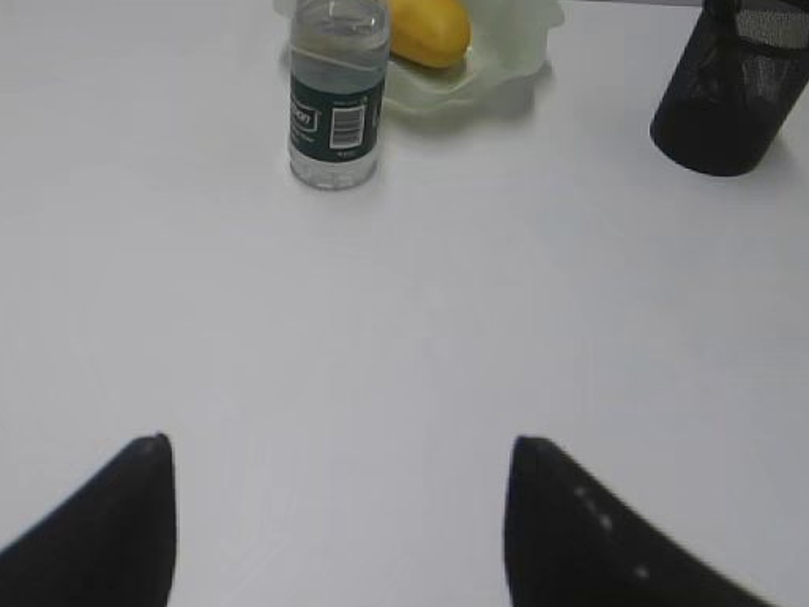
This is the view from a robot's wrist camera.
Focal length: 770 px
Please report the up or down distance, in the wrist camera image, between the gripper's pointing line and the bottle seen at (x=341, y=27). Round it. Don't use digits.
up: five centimetres
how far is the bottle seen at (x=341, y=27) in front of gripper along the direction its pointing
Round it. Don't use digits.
thirty-four centimetres
